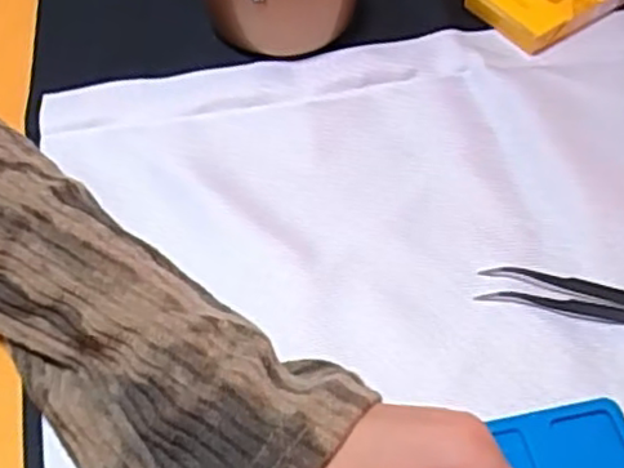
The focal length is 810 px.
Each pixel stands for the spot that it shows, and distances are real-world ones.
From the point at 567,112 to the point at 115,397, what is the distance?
0.271 metres

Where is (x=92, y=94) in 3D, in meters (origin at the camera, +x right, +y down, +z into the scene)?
(-0.121, -0.077, 0.443)

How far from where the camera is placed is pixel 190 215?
38.8cm

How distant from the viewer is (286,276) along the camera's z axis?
0.368m

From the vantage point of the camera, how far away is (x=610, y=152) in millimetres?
409

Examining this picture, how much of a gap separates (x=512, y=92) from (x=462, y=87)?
0.027 meters

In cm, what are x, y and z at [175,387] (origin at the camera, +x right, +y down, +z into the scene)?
(-4.7, 5.2, 28.2)

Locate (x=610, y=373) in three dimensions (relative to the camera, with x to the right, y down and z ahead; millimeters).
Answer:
(122, 57, 339)

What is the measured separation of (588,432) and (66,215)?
0.221 meters

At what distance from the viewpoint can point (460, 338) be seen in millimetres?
351

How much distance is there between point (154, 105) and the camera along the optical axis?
43.9 centimetres

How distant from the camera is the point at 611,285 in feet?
1.165

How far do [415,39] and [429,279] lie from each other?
163 millimetres

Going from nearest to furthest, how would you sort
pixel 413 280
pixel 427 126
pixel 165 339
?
1. pixel 165 339
2. pixel 413 280
3. pixel 427 126

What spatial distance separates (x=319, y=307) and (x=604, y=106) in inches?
7.70

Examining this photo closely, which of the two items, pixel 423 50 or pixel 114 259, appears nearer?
pixel 114 259

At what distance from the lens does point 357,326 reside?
1.159ft

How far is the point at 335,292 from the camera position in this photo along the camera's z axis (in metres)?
0.365

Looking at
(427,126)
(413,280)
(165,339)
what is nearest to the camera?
(165,339)

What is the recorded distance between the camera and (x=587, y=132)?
419 millimetres

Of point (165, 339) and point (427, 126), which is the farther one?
point (427, 126)

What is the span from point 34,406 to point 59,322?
3.5 centimetres
